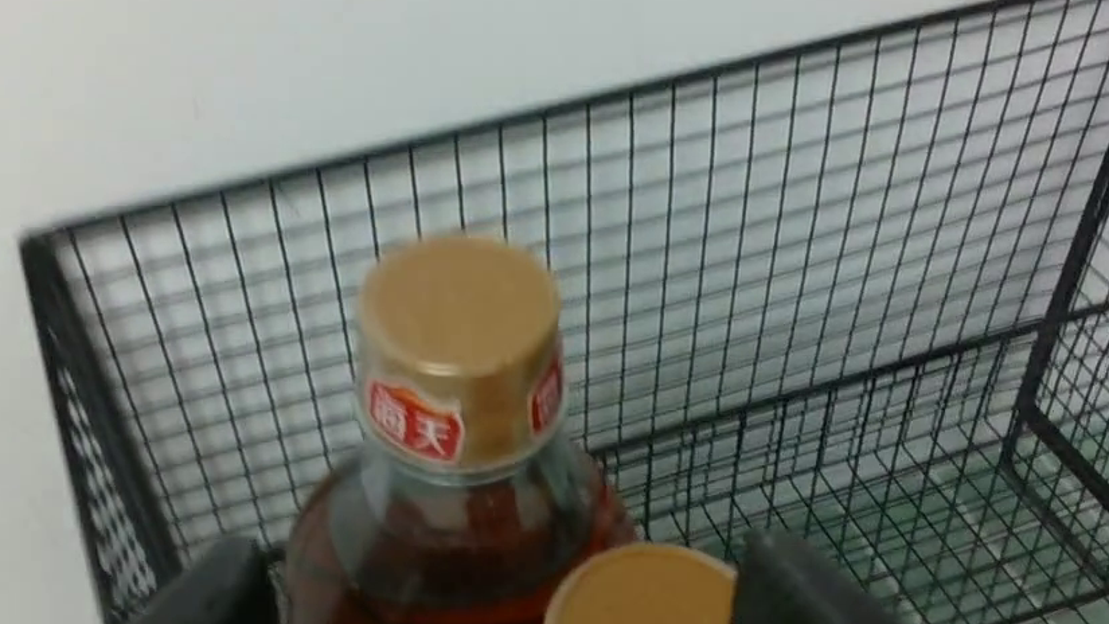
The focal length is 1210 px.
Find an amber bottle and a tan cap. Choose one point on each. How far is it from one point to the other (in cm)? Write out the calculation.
Amber bottle: pixel (445, 529), depth ≈ 21.3 cm
Tan cap: pixel (456, 300), depth ≈ 19.3 cm
Offset in the image plane ≈ 4.0 cm
Depth offset = 21.3 − 19.3 = 2.0 cm
Total distance = √(offset in the image plane² + depth offset²) = √(4.0² + 2.0²) = 4.5 cm
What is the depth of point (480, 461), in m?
0.20
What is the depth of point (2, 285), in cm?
31.6
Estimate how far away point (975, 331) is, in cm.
48.3
